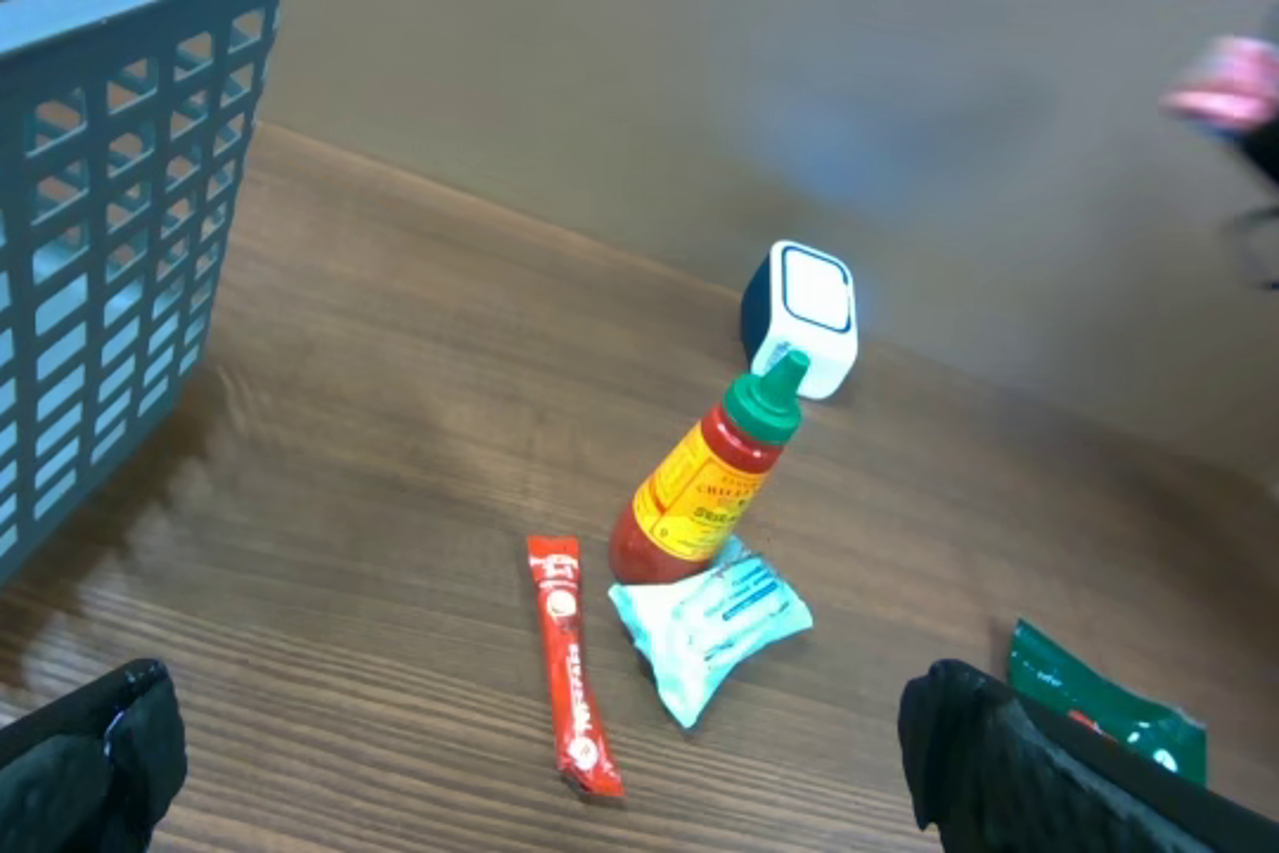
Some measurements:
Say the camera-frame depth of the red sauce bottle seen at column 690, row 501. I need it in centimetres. 43.0 cm
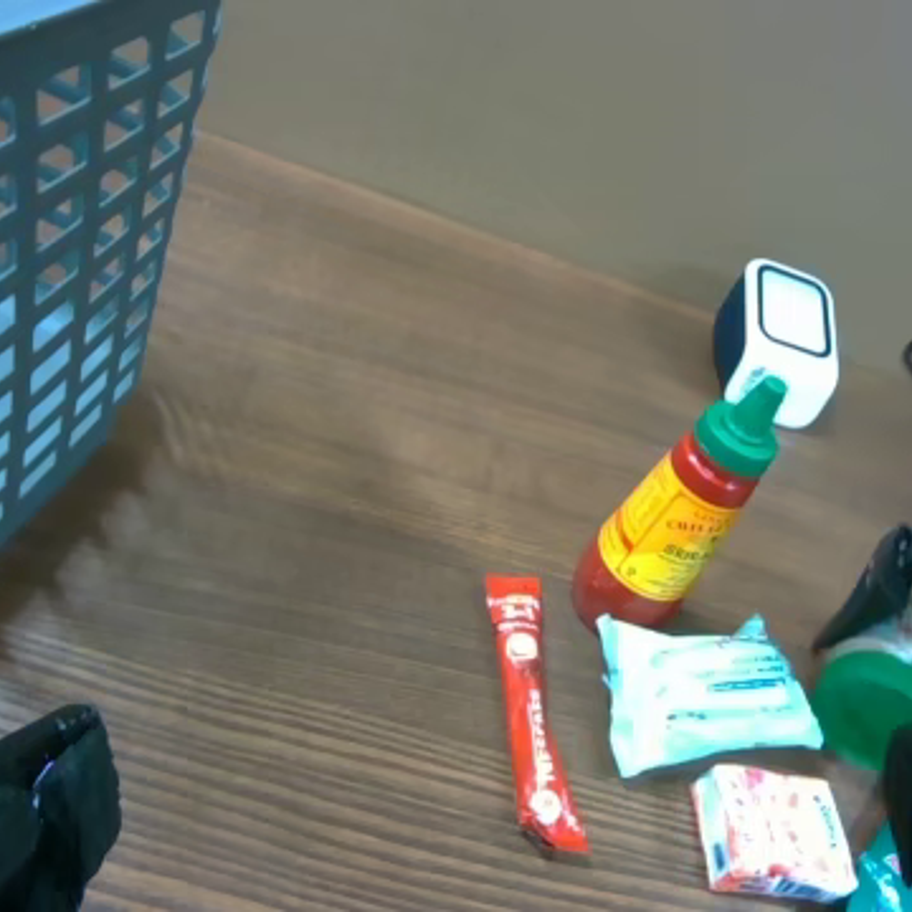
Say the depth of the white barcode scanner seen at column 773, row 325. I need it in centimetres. 69.1 cm
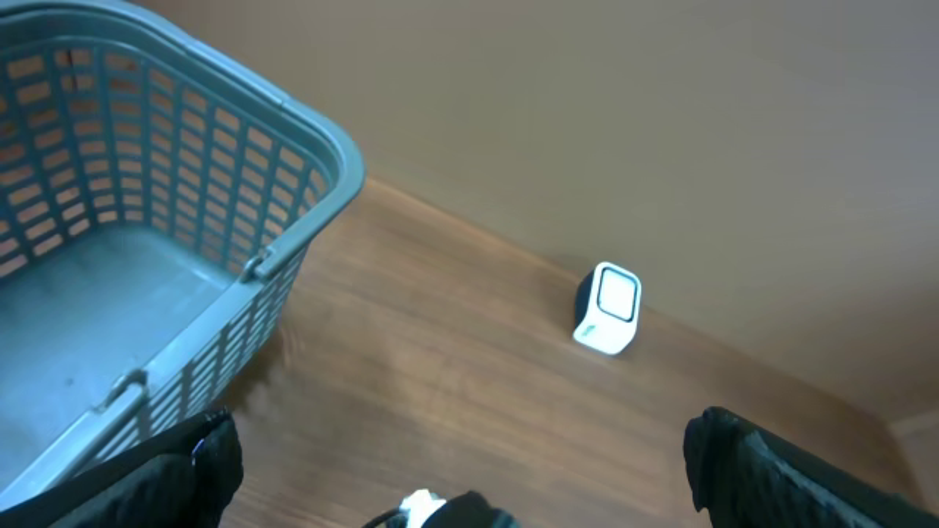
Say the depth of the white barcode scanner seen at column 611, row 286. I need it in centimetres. 77.4 cm
